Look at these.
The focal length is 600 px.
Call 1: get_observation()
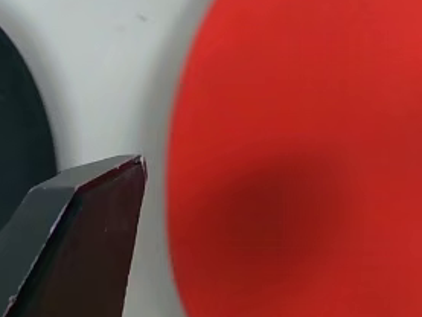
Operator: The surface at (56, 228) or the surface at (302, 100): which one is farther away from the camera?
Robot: the surface at (302, 100)
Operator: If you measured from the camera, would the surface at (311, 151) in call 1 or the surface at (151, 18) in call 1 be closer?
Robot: the surface at (311, 151) in call 1
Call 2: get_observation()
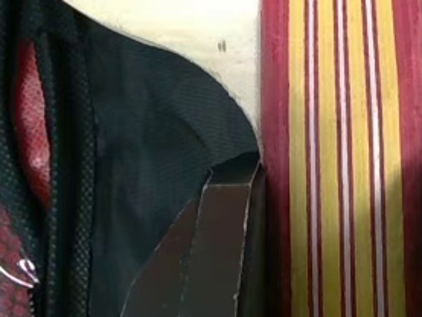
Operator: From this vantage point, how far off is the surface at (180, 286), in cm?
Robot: about 6.7 centimetres
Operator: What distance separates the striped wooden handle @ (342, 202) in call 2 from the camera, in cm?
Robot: about 8.6 centimetres
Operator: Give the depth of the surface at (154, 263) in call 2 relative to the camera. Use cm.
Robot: about 7.0 centimetres
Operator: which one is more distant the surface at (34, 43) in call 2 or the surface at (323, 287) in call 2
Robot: the surface at (34, 43) in call 2
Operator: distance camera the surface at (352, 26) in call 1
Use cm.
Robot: about 16.9 centimetres
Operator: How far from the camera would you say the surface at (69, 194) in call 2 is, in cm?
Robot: about 13.7 centimetres
